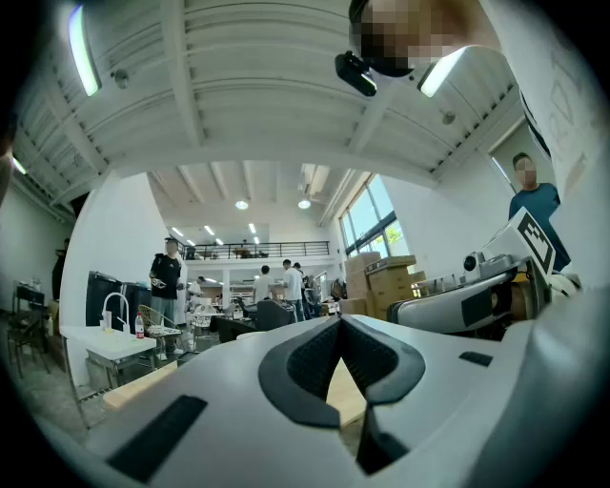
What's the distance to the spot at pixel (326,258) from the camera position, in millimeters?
It's about 6398 mm away.

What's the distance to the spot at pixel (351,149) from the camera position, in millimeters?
It's about 1573 mm away.

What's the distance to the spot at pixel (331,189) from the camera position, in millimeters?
It's about 5800 mm away.

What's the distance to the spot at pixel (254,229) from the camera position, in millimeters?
It's about 6230 mm away.

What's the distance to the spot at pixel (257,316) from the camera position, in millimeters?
It's about 1447 mm away.

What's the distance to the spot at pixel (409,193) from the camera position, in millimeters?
It's about 2709 mm away.

